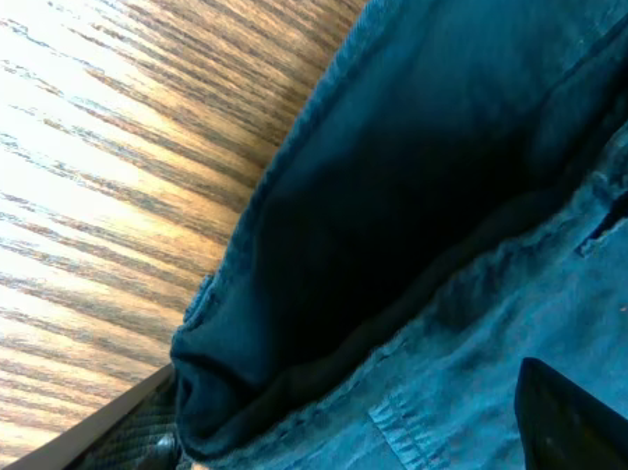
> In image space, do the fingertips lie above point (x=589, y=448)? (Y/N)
Y.
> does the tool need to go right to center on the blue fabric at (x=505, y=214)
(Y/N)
Y.
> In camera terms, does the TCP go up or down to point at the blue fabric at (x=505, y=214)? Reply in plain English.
Up from the camera's view.
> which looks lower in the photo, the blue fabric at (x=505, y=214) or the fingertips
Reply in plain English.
In the photo, the fingertips appear lower than the blue fabric at (x=505, y=214).
